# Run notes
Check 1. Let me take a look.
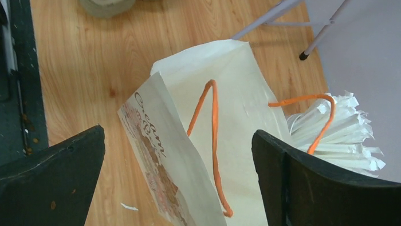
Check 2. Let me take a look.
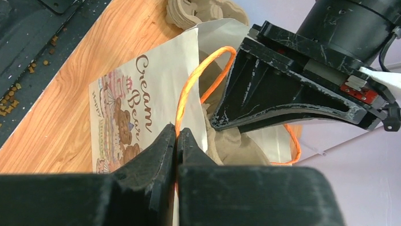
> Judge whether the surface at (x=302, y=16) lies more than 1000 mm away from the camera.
No.
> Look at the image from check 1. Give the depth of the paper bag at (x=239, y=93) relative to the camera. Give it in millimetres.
294 mm from the camera.
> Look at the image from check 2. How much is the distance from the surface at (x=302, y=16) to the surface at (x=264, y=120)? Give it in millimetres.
Approximately 588 mm.
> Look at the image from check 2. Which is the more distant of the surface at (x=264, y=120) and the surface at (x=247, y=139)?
The farther one is the surface at (x=247, y=139).
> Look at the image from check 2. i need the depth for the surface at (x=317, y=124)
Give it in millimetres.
That's 835 mm.
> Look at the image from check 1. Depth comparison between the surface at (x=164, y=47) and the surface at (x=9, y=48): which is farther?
The surface at (x=164, y=47) is the more distant one.
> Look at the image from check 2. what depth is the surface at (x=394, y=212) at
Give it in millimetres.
It's 590 mm away.
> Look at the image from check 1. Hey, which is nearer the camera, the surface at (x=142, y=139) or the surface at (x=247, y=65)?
The surface at (x=247, y=65).
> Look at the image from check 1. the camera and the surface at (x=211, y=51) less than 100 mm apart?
No.
